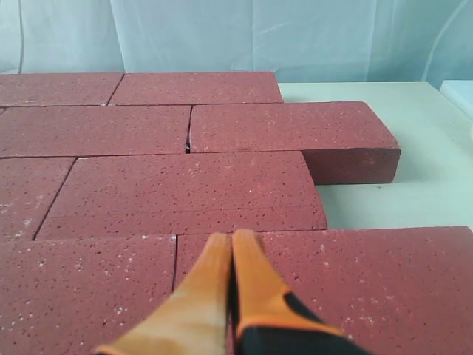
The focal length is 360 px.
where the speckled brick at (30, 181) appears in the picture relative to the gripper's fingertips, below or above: Above
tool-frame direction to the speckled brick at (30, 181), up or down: Down
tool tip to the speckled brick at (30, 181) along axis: 8.7 inches
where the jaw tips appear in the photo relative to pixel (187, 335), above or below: Above
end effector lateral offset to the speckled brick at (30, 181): Left 7.5 inches
